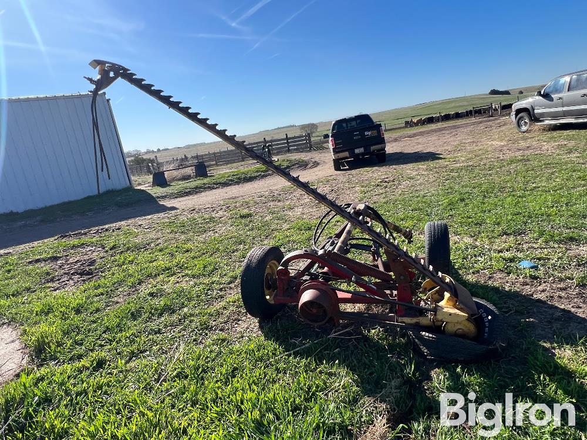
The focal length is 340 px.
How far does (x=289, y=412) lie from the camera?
85.0 inches

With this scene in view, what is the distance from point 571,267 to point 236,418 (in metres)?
3.62

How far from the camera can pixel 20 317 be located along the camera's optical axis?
394 centimetres

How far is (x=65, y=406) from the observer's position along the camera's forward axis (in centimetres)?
246

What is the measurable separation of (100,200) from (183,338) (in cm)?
1175

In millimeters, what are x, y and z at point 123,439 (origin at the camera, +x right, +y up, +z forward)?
(-1066, -1378, 2102)

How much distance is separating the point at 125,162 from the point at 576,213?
16760 mm

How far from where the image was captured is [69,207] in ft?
39.8

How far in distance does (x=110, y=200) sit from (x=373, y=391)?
12.8 m

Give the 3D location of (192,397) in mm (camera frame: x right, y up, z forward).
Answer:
(-721, -1265, 2387)

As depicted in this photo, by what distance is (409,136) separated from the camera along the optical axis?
23.0 m

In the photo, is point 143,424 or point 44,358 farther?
point 44,358

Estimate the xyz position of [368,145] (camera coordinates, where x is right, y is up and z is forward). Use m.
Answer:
(2.89, 2.87, 12.85)

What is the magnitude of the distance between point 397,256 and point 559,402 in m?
1.28

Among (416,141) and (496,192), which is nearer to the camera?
(496,192)

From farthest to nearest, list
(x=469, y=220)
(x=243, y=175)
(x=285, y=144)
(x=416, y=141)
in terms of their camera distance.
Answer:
(x=285, y=144) → (x=416, y=141) → (x=243, y=175) → (x=469, y=220)

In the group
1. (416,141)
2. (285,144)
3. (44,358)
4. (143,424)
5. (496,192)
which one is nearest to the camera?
(143,424)

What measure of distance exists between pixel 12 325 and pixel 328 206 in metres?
3.94

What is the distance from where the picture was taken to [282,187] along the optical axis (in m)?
11.2

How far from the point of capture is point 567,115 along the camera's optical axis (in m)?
11.9

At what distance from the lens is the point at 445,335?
238 cm

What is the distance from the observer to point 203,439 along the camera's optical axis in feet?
6.66

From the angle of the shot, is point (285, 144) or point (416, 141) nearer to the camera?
point (416, 141)
